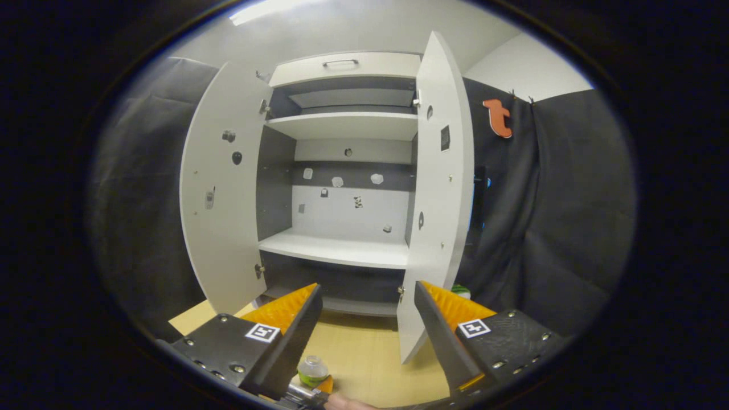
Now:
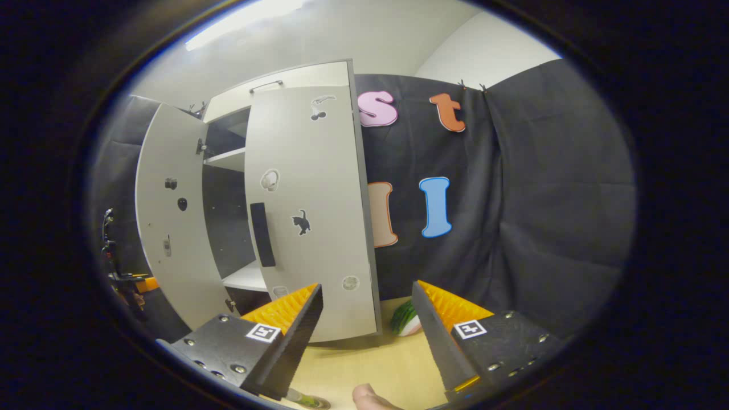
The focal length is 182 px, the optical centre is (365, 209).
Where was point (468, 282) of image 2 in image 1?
[485, 282]
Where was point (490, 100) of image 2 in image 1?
[537, 114]
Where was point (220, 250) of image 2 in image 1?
[263, 212]
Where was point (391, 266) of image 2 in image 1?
hidden
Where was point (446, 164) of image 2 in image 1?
[490, 166]
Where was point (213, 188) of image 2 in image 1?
[267, 148]
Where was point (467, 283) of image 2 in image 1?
[484, 284]
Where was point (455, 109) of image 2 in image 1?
[505, 116]
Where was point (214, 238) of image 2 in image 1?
[260, 199]
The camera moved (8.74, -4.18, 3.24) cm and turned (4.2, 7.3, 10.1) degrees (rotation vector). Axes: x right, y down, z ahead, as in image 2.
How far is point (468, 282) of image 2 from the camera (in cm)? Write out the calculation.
Match in image 1: (485, 282)
Lens distortion: too large to triangulate
Depth: about 84.5 cm
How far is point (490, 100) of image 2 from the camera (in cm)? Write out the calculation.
Match in image 1: (537, 114)
Lens distortion: too large to triangulate
Depth: about 75.3 cm
